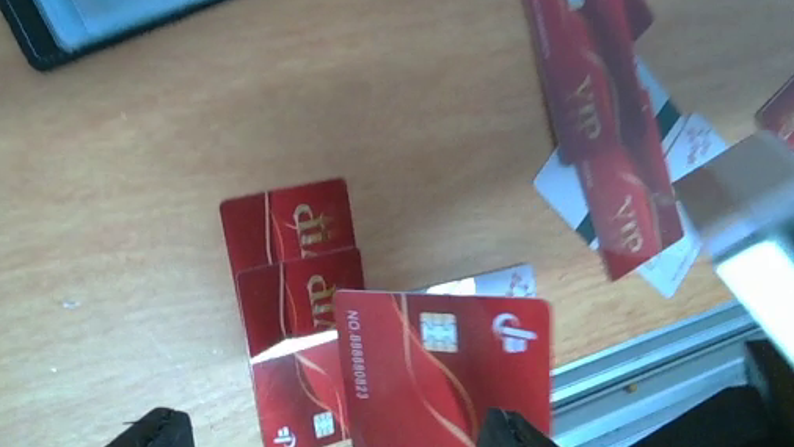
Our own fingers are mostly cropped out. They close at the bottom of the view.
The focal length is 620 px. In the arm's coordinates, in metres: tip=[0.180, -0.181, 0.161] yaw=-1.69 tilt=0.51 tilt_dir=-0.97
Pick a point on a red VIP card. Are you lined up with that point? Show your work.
Red VIP card: pixel (427, 359)
Where the gripper would land: (184, 266)
Error right in the image ≈ 0.044 m
Error up in the image ≈ -0.008 m
Image right, in the arm's axes = (cos(yaw), sin(yaw)) = (cos(-1.69), sin(-1.69)) = (-0.119, -0.993)
Image up, in the arm's axes = (-sin(yaw), cos(yaw)) = (0.993, -0.119)
Move = error right * image right + error up * image up = 0.044 * (-0.119, -0.993) + (-0.008) * (0.993, -0.119) = (-0.013, -0.043) m
New position = tip + move = (0.180, -0.181) + (-0.013, -0.043) = (0.167, -0.224) m
Length of the move = sqrt((-0.013)^2 + (-0.043)^2) = 0.045 m
Lined up (within 0.02 m)? 0.045 >= 0.02, so no
